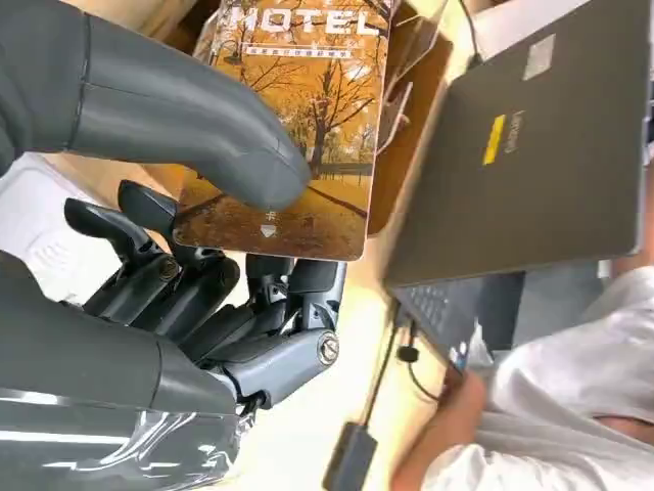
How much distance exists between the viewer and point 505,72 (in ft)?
1.832

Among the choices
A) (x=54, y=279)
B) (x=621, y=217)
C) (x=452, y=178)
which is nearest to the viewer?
(x=54, y=279)

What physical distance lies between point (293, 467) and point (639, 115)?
1.343 ft

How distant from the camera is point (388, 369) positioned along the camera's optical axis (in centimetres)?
50.9

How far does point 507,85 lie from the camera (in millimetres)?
537

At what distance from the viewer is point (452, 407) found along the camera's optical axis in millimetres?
593

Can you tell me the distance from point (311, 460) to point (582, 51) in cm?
48.7

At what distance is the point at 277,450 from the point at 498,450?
13.56 inches

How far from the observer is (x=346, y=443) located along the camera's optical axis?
0.429m

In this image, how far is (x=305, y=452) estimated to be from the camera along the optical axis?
0.396 metres

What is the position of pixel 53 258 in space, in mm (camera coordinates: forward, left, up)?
(220, 142, -7)

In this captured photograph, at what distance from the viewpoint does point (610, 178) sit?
1.157 ft

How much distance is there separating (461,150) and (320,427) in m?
0.346

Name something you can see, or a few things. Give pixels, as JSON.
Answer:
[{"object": "word HOTEL", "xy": [307, 21]}]

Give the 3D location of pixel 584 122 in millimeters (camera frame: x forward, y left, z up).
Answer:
(409, -229, 110)

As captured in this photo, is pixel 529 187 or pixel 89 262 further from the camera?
pixel 529 187

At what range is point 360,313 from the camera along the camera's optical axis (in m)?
0.469
